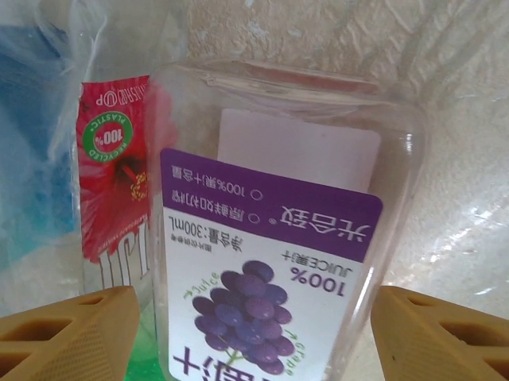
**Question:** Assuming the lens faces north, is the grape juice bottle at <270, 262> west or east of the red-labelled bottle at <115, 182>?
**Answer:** east

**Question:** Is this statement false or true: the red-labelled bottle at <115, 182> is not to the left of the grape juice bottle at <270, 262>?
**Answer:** false

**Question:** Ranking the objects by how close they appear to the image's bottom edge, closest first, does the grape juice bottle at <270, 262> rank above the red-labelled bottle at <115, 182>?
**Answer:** yes

